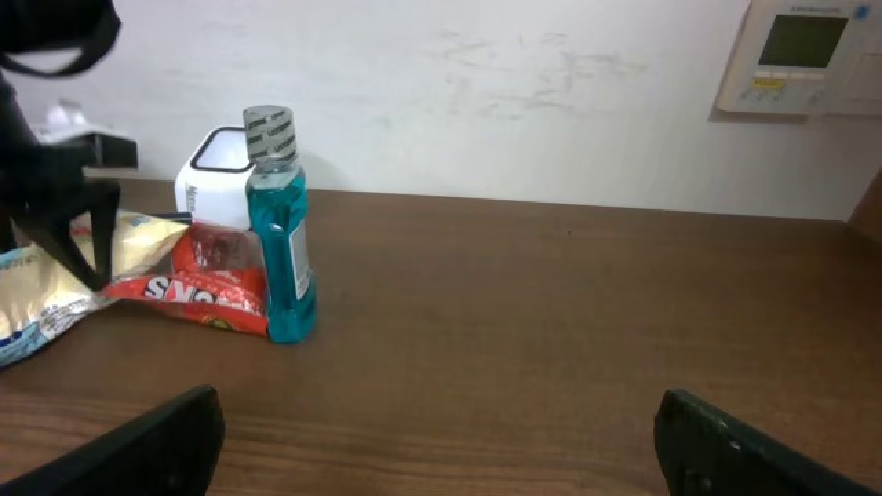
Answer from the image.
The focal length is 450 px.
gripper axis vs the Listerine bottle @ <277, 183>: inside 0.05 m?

no

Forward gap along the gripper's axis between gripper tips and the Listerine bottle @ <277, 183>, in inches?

8.5 in

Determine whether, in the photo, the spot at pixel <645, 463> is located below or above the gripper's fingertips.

below

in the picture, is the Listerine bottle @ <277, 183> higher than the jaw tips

yes

